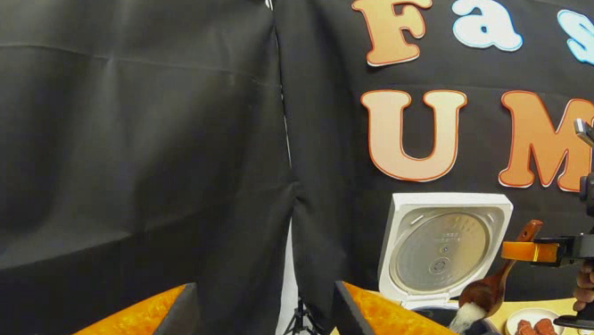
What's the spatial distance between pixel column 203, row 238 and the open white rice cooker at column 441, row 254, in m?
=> Around 0.522 metres, point to point.
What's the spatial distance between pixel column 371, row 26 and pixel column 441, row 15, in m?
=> Around 0.257 metres, point to point.
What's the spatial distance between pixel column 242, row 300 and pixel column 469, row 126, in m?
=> Around 0.931 metres, point to point.
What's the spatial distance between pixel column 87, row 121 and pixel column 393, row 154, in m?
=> Around 0.827 metres, point to point.
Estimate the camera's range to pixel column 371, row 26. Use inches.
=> 33.8 inches, roughly.
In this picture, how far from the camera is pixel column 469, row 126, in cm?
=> The depth is 72.7 centimetres.
